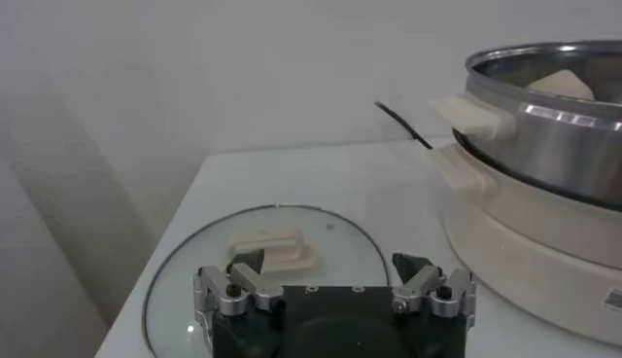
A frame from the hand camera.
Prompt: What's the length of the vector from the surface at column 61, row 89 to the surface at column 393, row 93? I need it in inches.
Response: Roughly 25.3 inches in a straight line.

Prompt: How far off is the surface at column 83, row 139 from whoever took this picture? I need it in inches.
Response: I'd estimate 25.9 inches.

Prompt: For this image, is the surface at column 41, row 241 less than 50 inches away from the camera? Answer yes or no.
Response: Yes.

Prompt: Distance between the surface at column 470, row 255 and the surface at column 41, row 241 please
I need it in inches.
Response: It comes to 29.7 inches.

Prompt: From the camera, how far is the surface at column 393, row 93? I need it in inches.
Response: I'd say 25.2 inches.

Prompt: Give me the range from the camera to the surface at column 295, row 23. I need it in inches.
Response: That's 22.4 inches.

